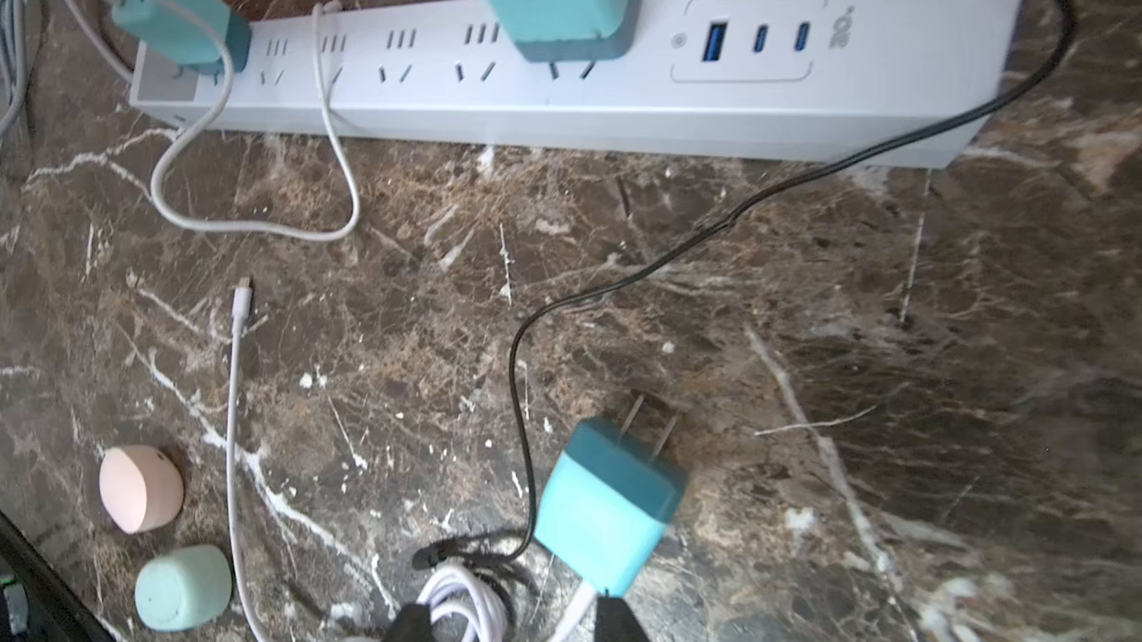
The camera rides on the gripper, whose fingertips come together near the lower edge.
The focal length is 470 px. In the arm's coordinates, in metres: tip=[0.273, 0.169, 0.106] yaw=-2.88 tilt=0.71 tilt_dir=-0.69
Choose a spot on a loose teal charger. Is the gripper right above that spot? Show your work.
Loose teal charger: at (608, 504)
Going straight down, the gripper lands at: (607, 541)
Gap right in the image ~ 0.001 m
Gap up in the image ~ 0.011 m
Image right, in the arm's axes = (cos(yaw), sin(yaw)) = (cos(-2.88), sin(-2.88)) = (-0.966, -0.259)
Image up, in the arm's axes = (-sin(yaw), cos(yaw)) = (0.259, -0.966)
Move = gap right * image right + gap up * image up = 0.001 * (-0.966, -0.259) + 0.011 * (0.259, -0.966) = (0.002, -0.011) m
New position = tip + move = (0.273, 0.169) + (0.002, -0.011) = (0.275, 0.158) m
Length of the move = sqrt(0.002**2 + (-0.011)**2) = 0.011 m
Lined up (within 0.02 m)? 0.011 < 0.02, so yes
